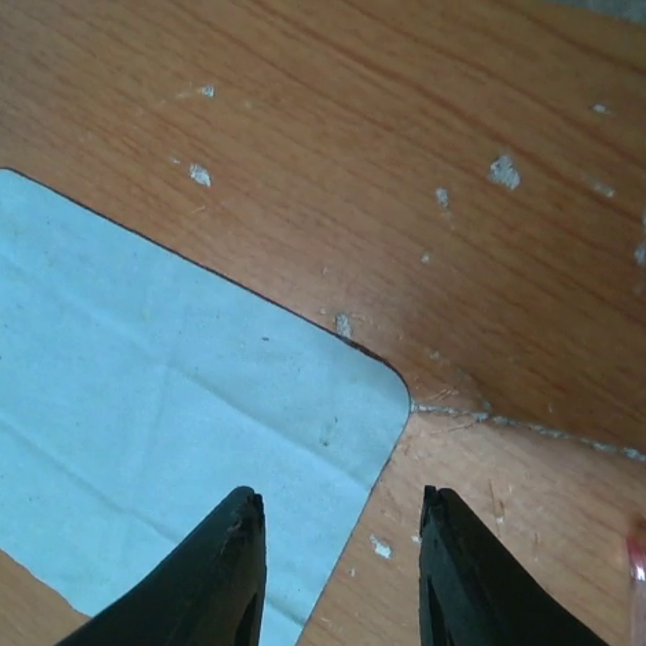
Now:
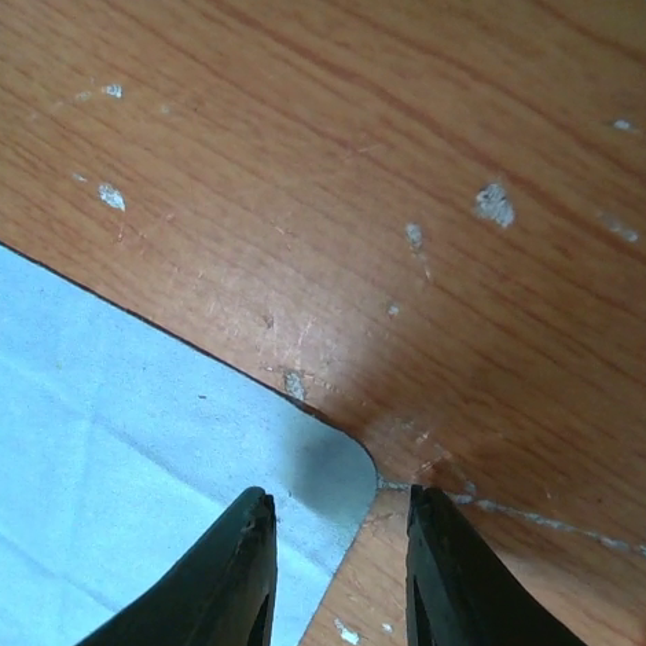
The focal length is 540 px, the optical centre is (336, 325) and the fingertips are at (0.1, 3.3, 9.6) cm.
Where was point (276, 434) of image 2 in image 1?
[326, 367]
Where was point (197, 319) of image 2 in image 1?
[265, 273]
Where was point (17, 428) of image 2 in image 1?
[102, 375]
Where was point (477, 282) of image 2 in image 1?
[492, 233]
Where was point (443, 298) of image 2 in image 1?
[465, 248]
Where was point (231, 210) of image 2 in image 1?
[297, 183]
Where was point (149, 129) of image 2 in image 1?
[234, 121]
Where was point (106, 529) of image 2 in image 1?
[173, 464]
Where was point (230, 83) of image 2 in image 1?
[301, 83]
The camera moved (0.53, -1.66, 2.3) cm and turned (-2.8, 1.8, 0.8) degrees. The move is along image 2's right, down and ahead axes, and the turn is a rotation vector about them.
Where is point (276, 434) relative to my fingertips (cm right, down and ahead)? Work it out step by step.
Match in image 1: (326, 367)
Lens distortion: small
Corrected for the turn = (326, 367) rotated by (2.8, -1.8, -0.8) degrees = (309, 341)
Disparity in y = 341 - 434 = -93 px
Pixels from centre = 341 - 325 = 16 px
Depth = (focal length · move down - pixels from centre · move ahead) / disparity = (540 · (-1.66) - 16 · 2.3) / (-93) = (-896.4 - 36.8) / (-93) = -933.2 / (-93) = 10.0 cm
Right of the camera = (x - centre x) · depth / focal length = (276 - 336) · 10.0 / 540 = -1.1 cm
Down from the camera = (y - centre y) · depth / focal length = (434 - 325) · 10.0 / 540 = 2.0 cm
Offset = (right, down, depth) - fingertips = (-1.1, 2.0, 10.0) - (0.1, 3.3, 9.6) = (-1.2, -1.3, 0.4) cm
Would the fingertips close on that exact spot? maybe
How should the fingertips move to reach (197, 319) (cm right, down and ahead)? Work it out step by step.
Match in image 1: (265, 273)
Lens distortion: small
Corrected for the turn = (265, 273) rotated by (2.8, -1.8, -0.8) degrees = (246, 247)
Disparity in y = 247 - 319 = -72 px
Pixels from centre = 247 - 325 = -78 px
Depth = (focal length · move down - pixels from centre · move ahead) / disparity = (540 · (-1.66) - (-78) · 2.3) / (-72) = (-896.4 - (-179.4)) / (-72) = -717 / (-72) = 10.0 cm
Right of the camera = (x - centre x) · depth / focal length = (197 - 336) · 10.0 / 540 = -2.6 cm
Down from the camera = (y - centre y) · depth / focal length = (319 - 325) · 10.0 / 540 = -0.1 cm
Offset = (right, down, depth) - fingertips = (-2.6, -0.1, 10.0) - (0.1, 3.3, 9.6) = (-2.7, -3.4, 0.4) cm
Would the fingertips close on that exact spot? no
